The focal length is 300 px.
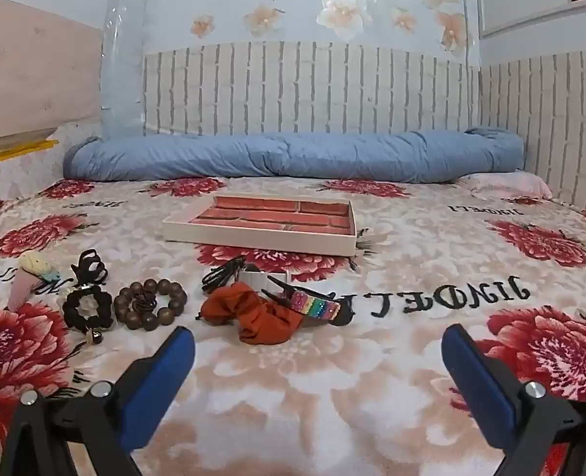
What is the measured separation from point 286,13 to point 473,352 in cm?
161.2

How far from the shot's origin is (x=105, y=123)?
4.304 feet

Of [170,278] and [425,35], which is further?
[425,35]

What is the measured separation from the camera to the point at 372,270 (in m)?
0.422

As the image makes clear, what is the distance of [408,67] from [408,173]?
0.713 m

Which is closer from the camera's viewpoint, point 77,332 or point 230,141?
point 77,332

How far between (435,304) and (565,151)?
1042mm

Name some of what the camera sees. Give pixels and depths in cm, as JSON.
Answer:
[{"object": "rainbow hair clip", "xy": [316, 306], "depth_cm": 26.9}, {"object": "tray", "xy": [258, 237], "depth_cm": 47.3}, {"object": "orange scrunchie", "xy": [258, 314], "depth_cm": 26.1}, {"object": "flowered blanket", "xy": [316, 406], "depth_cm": 19.0}]

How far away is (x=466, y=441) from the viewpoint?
145 mm

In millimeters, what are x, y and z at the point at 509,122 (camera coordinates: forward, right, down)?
(1081, 1026, -565)

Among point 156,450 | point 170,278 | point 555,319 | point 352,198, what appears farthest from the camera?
point 352,198

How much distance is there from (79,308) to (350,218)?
1.638 feet

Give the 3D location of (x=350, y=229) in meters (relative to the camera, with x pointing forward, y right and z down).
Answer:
(0.562, 0.109, -0.015)

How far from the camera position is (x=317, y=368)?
0.755 feet

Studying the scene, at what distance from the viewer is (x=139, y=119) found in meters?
1.364

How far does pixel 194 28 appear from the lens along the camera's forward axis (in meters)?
1.210

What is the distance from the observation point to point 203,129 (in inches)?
55.61

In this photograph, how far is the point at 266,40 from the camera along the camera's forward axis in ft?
4.098
